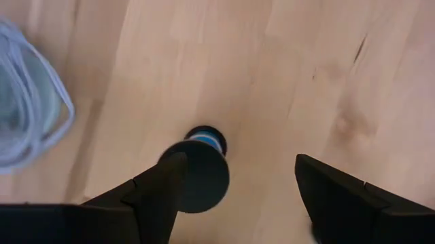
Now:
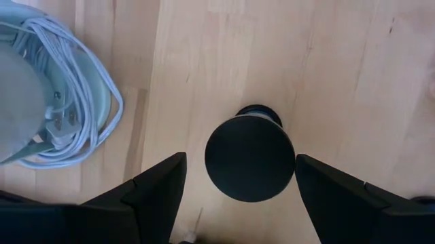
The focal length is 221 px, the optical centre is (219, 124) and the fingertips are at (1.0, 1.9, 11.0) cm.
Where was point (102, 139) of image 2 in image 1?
[46, 147]
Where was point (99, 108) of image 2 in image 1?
[47, 115]
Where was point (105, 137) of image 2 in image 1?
[49, 145]
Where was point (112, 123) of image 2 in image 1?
[59, 132]
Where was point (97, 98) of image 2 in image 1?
[46, 105]
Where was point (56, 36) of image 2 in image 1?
[6, 38]
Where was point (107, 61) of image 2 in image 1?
[61, 68]
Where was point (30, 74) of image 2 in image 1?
out of view
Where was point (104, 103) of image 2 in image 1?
[53, 110]
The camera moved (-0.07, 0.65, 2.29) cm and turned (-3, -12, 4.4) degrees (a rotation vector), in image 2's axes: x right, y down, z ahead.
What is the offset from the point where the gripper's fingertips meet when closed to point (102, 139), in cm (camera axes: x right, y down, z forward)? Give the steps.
Match in image 1: (46, 147)
Lens distortion: small, but the point shifts too little to triangulate reliably
Depth by eye ≈ 23.4 cm
Right of the camera = (x - centre x) · depth / focal length = (102 - 219) · 23.4 / 221 = -12.4 cm
Down from the camera = (y - centre y) · depth / focal length = (139 - 124) · 23.4 / 221 = 1.6 cm
Offset = (right, down, depth) - fingertips = (-12.4, 1.6, 23.4) - (1.0, 1.9, 11.0) = (-13.4, -0.3, 12.4) cm
Between the fingers? no
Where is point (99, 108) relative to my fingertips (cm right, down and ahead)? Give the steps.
Match in image 1: (47, 115)
Lens distortion: small, but the point shifts too little to triangulate reliably
Depth by eye ≈ 22.3 cm
Right of the camera = (x - centre x) · depth / focal length = (99 - 219) · 22.3 / 221 = -12.1 cm
Down from the camera = (y - centre y) · depth / focal length = (108 - 124) · 22.3 / 221 = -1.6 cm
Offset = (right, down, depth) - fingertips = (-12.1, -1.6, 22.3) - (1.0, 1.9, 11.0) = (-13.1, -3.5, 11.3) cm
Between the fingers? no
